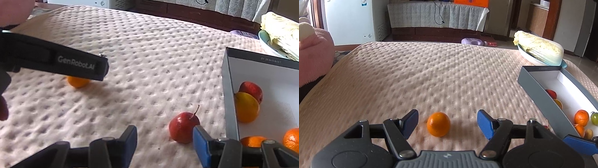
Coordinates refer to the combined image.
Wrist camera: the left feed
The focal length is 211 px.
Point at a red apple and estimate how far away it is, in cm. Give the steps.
Position in the image: (184, 127)
Endpoints: (176, 141), (189, 112)
Size in pixels = √((189 - 176)² + (141 - 112)²) = 32 px
Physical size ≈ 3.3 cm
Depth = focal length · physical size / size in pixels = 211 · 3.3 / 32 = 21.8 cm
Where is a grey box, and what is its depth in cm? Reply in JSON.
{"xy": [231, 99], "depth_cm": 22.1}
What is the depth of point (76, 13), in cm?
53.1
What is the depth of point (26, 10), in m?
0.428
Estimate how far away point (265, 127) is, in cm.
23.4
